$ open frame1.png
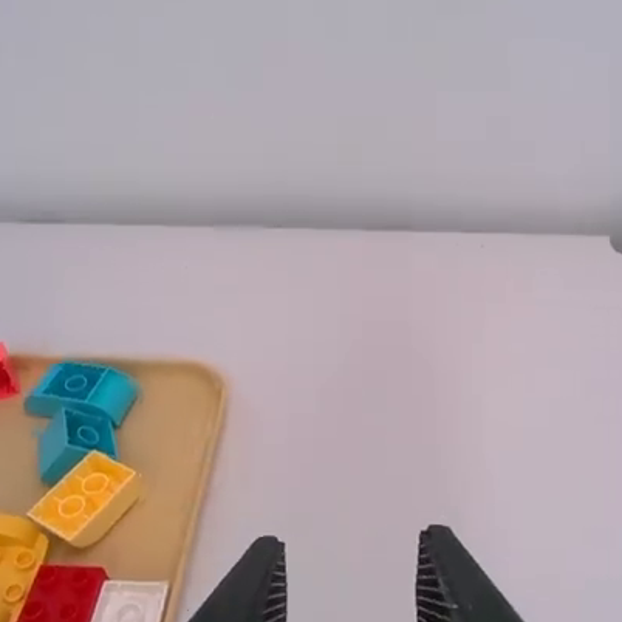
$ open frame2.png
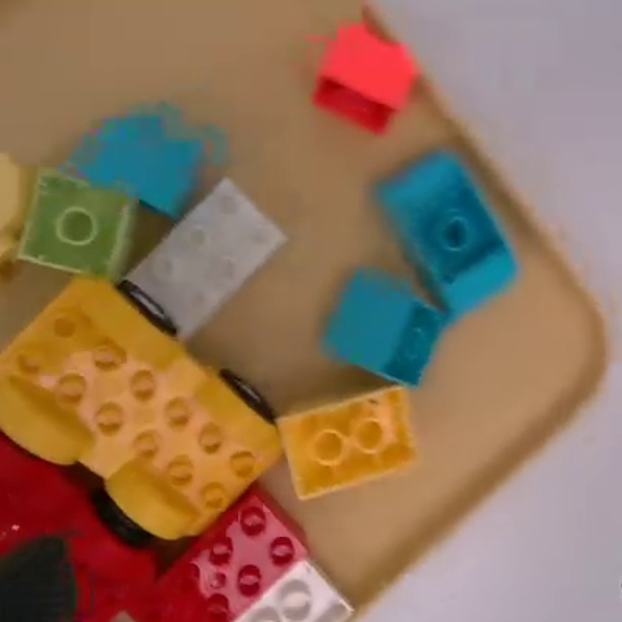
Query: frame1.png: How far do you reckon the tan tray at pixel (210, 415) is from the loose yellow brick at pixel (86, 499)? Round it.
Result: Roughly 4 inches in a straight line.
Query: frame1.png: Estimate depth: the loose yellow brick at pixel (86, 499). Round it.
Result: I'd estimate 12 inches.
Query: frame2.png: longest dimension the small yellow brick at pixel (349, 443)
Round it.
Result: Probably 2 inches.
